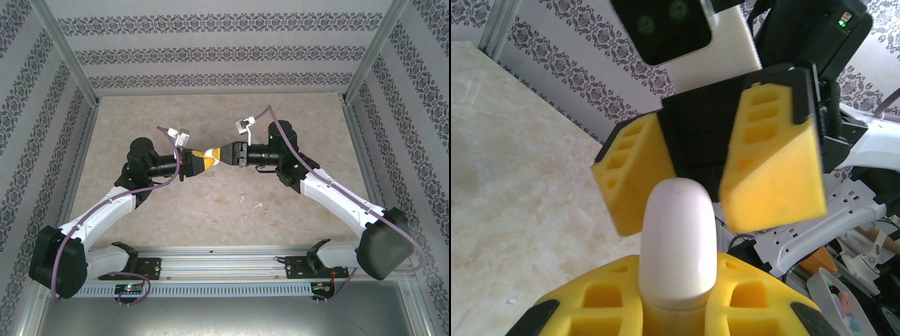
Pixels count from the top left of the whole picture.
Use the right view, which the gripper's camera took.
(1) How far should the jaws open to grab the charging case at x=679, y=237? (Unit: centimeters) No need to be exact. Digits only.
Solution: 2
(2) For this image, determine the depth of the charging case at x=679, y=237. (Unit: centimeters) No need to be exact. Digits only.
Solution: 7
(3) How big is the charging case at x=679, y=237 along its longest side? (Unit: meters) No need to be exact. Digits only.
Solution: 0.03
